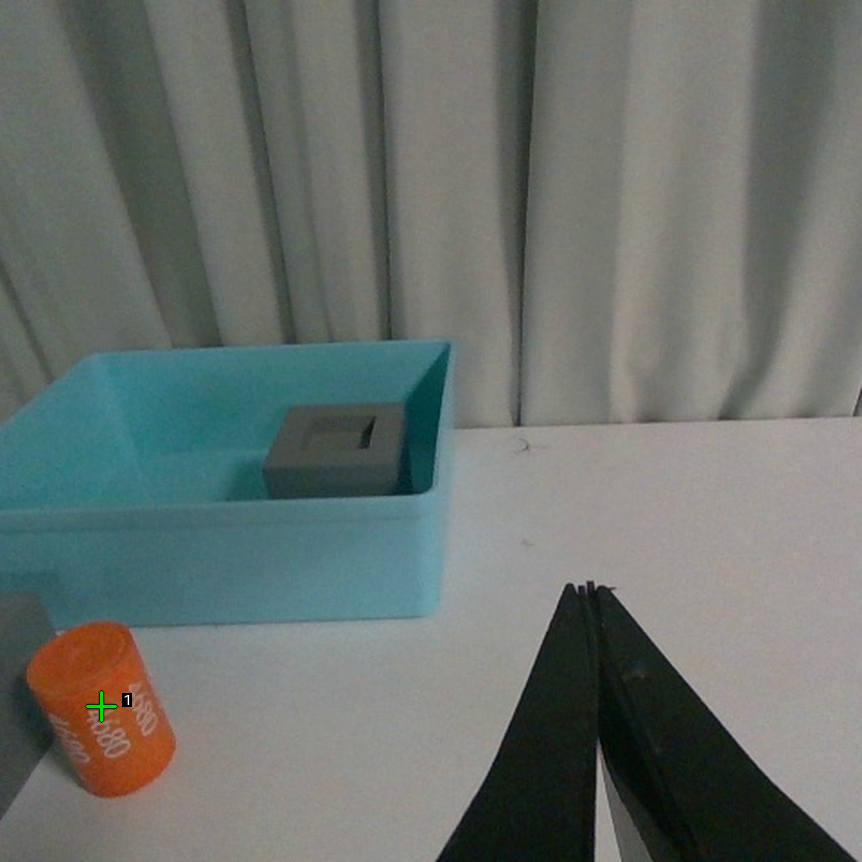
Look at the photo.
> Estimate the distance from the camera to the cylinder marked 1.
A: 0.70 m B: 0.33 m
B
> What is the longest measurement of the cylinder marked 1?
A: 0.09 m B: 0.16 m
A
